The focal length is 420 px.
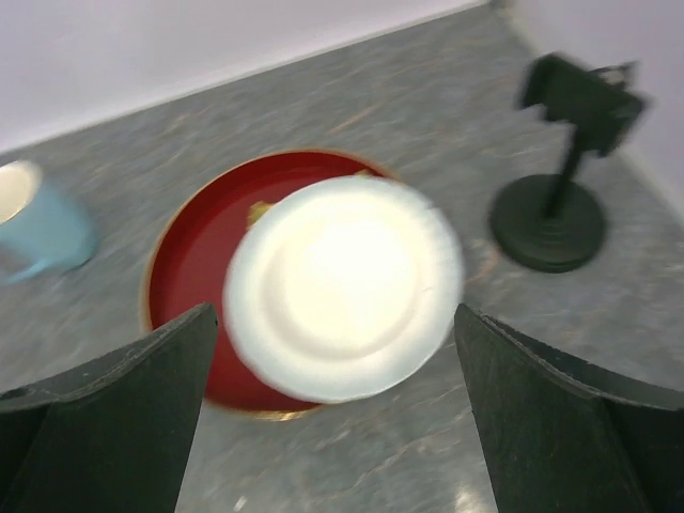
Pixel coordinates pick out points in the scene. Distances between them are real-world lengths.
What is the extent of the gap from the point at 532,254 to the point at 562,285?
0.132 feet

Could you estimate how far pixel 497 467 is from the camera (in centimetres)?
11.1

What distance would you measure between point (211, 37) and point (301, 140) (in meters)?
0.224

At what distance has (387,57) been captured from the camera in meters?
0.597

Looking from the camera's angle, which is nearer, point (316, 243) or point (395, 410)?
point (395, 410)

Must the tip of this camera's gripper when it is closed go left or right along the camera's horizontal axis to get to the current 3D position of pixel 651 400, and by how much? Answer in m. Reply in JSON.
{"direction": "right", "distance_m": 0.053}

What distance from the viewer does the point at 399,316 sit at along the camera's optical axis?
14.14 inches

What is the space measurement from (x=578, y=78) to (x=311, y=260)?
0.256m

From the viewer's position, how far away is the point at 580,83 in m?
0.263

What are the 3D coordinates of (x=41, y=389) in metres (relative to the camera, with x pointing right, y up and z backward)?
(-0.057, -0.025, -0.079)

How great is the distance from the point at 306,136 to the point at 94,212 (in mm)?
291

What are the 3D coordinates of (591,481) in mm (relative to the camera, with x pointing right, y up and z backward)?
(43, -38, -70)

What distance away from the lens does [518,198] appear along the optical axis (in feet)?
1.397

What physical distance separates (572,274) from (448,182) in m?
0.161

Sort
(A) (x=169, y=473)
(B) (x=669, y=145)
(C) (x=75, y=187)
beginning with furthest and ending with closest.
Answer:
(C) (x=75, y=187) → (B) (x=669, y=145) → (A) (x=169, y=473)

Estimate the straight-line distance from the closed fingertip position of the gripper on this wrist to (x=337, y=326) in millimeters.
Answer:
229

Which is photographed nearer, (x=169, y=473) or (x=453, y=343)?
(x=169, y=473)

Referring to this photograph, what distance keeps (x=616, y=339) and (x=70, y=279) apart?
1.891ft

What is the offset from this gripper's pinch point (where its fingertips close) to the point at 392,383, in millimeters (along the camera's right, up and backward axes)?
(41, -74, -165)

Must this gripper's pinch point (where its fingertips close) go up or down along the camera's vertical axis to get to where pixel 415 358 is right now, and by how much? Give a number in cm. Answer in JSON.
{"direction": "down", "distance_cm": 5.7}

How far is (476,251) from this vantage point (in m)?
0.424

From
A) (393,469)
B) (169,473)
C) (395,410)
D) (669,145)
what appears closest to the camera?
(169,473)

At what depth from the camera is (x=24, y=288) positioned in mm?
493

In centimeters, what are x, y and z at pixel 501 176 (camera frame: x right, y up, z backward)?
(18.0, 9.0, -46.5)

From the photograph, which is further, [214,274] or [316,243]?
[214,274]

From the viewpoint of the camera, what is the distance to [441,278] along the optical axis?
13.55 inches

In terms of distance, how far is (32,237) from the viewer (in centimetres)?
42.4
